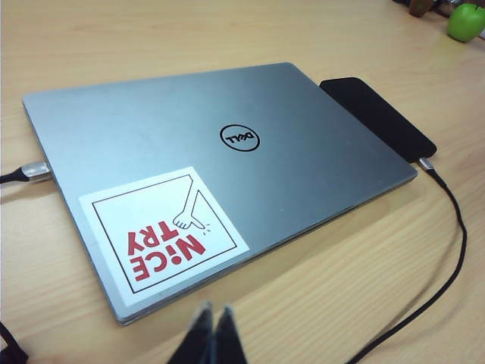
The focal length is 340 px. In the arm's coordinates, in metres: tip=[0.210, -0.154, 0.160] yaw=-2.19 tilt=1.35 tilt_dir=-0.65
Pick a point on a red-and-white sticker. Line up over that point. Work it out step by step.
Red-and-white sticker: pixel (163, 231)
Spot straight below the gripper: below the image
Gap right in the image ≈ -0.034 m
Gap up in the image ≈ 0.111 m
Image right, in the arm's axes = (cos(yaw), sin(yaw)) = (cos(-2.19), sin(-2.19)) = (-0.580, -0.814)
Image up, in the arm's axes = (-sin(yaw), cos(yaw)) = (0.814, -0.580)
Move = gap right × image right + gap up × image up = -0.034 × (-0.580, -0.814) + 0.111 × (0.814, -0.580) = (0.110, -0.037) m
Target = tip + move = (0.210, -0.154) + (0.110, -0.037) = (0.320, -0.191) m
Length of the move = √(0.110² + (-0.037)²) = 0.116 m
Lined up before the move (within 0.02 m)? 0.116 ≥ 0.02, so no
